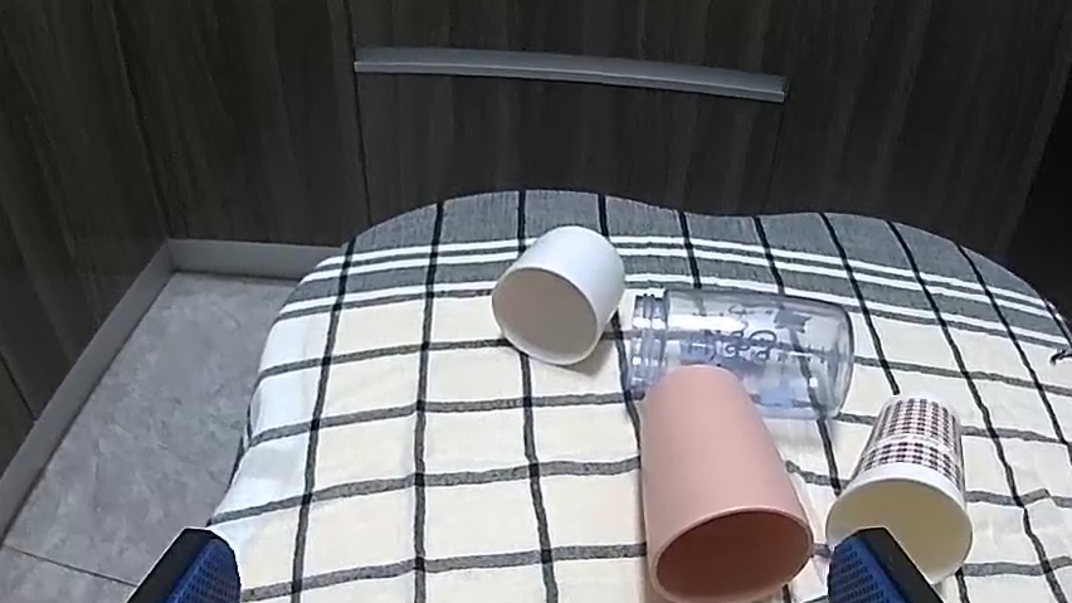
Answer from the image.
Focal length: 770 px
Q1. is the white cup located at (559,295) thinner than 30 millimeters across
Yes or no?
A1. No.

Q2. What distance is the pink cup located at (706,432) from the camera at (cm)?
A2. About 35.0 centimeters.

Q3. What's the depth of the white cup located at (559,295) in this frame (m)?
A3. 0.443 meters.

